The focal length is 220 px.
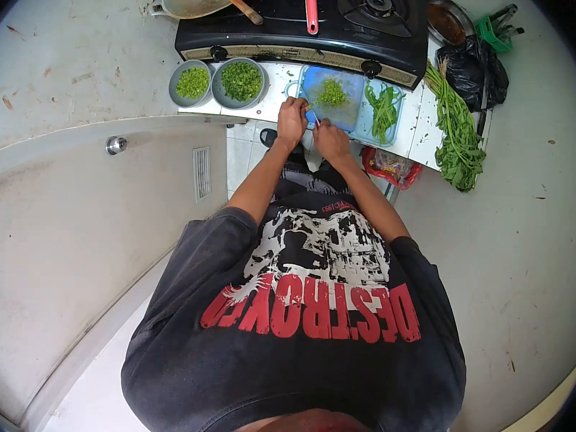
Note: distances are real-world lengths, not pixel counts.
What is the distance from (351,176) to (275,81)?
1.224ft

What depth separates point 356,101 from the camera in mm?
547

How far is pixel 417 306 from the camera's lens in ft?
0.757

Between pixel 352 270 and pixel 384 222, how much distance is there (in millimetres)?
150

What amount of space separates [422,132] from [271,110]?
1.537 feet

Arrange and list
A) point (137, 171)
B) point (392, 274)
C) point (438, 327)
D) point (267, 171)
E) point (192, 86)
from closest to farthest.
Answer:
point (438, 327) < point (392, 274) < point (267, 171) < point (192, 86) < point (137, 171)

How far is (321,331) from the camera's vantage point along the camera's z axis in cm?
20.7

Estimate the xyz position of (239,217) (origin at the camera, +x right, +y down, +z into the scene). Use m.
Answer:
(-0.081, 0.002, 0.367)

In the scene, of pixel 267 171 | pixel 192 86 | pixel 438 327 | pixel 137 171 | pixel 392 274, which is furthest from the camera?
pixel 137 171

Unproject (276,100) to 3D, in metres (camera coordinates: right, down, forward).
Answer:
(-0.031, -0.344, 0.597)

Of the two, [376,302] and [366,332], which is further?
[376,302]

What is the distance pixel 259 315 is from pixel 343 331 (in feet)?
0.303

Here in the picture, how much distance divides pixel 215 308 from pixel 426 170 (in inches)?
44.87

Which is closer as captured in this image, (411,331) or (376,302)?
(411,331)

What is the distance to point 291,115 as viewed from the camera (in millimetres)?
506

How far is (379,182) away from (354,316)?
134.6cm

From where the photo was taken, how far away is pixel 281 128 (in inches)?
20.51

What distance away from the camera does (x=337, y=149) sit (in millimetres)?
517

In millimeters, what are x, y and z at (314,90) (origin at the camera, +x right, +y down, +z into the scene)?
(78, -356, 552)

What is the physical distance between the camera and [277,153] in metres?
0.480

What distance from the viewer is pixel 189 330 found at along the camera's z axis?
7.82 inches

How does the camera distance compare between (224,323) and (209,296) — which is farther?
(209,296)

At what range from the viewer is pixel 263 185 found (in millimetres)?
417
